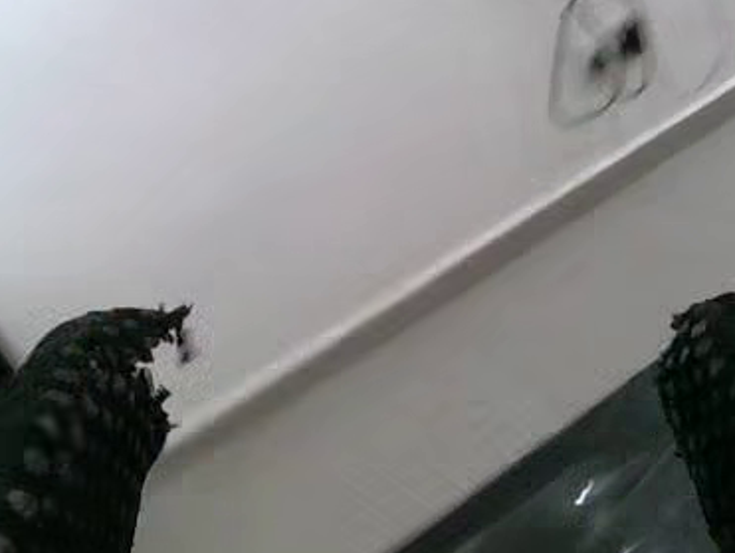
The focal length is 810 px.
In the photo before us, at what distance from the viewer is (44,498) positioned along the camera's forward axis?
0.066 meters

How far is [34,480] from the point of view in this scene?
66 mm

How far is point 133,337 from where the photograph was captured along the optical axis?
88 mm

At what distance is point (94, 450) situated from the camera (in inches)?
2.95

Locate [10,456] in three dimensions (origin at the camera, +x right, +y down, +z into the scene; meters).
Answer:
(-0.031, 0.015, 0.067)

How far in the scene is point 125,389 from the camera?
83mm

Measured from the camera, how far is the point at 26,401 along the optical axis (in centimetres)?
7.4

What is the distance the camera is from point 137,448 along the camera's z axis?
84 mm

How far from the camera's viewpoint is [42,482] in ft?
0.218

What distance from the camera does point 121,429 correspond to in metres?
0.081
